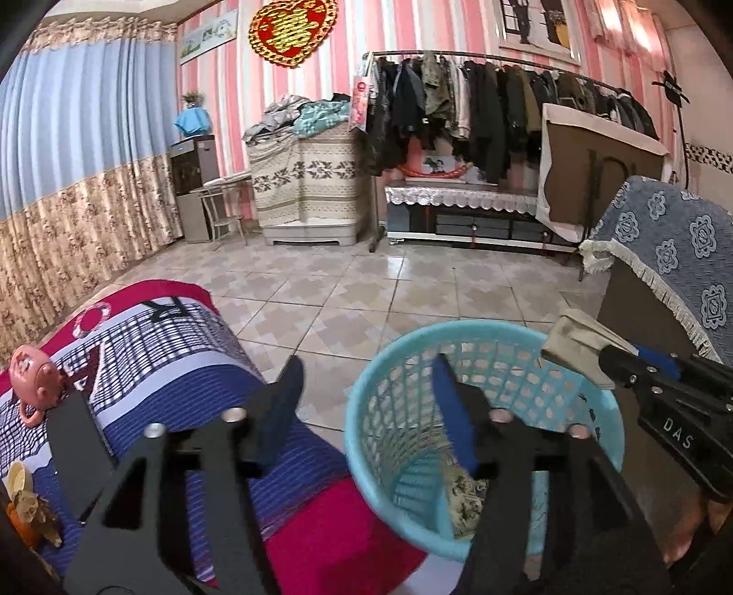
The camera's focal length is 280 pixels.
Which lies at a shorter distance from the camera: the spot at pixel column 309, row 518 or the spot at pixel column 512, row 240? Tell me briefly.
The spot at pixel column 309, row 518.
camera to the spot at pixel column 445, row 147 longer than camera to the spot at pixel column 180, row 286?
yep
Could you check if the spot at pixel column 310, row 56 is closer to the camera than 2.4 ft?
nope
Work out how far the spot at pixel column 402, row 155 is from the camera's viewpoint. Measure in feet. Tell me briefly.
Depth: 5.7 ft.
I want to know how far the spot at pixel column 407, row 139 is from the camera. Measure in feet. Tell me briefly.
The depth is 5.7 ft.
